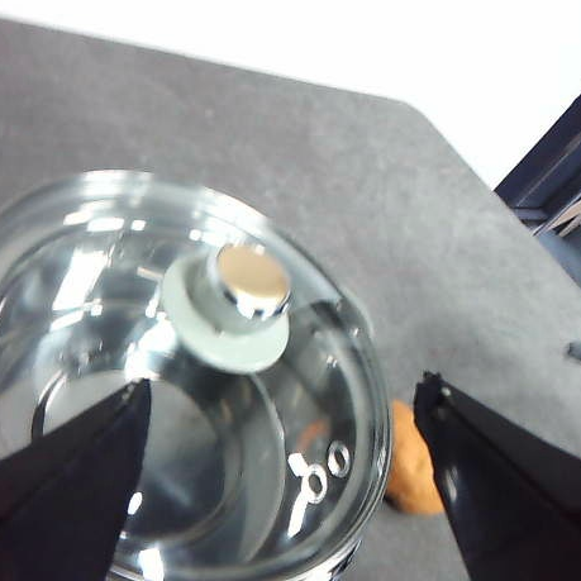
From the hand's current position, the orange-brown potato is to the right.
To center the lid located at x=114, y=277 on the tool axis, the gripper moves 108 mm to the left and 55 mm down.
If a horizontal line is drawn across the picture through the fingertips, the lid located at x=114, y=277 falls above it.
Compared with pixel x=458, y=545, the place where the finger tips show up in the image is higher.
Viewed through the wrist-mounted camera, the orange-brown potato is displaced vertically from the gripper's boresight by 249 mm down.
